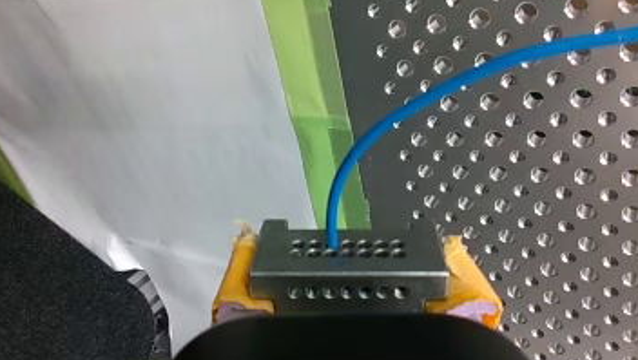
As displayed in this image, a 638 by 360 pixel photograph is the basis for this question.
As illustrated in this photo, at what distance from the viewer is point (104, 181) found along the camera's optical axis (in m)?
0.51

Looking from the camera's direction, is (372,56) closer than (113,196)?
Yes

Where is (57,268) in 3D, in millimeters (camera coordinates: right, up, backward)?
(-266, -90, -568)

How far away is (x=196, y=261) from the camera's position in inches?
19.84

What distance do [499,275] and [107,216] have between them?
1.291 ft

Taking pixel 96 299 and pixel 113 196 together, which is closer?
pixel 113 196

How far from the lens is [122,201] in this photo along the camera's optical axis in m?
0.52

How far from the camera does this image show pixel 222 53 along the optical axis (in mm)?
331

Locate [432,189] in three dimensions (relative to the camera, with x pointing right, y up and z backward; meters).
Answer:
(0.063, -0.005, -0.303)

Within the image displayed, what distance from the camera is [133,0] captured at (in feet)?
1.12

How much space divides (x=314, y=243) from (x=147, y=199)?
39.5 cm

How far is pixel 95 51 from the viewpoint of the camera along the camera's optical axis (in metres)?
0.39

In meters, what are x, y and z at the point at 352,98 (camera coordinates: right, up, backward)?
(0.018, 0.045, -0.297)

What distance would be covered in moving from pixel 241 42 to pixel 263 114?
47 mm

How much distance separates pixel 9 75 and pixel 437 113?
14.80 inches

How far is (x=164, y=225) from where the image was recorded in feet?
1.66

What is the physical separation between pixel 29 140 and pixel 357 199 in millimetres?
347

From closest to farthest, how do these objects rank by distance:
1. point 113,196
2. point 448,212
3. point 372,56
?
point 372,56
point 448,212
point 113,196

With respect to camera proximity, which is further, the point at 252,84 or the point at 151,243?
the point at 151,243

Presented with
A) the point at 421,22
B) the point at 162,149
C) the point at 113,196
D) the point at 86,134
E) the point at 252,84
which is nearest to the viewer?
the point at 421,22

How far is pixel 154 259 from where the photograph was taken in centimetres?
55.5

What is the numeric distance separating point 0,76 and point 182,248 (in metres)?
0.21

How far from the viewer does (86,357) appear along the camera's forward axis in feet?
1.79
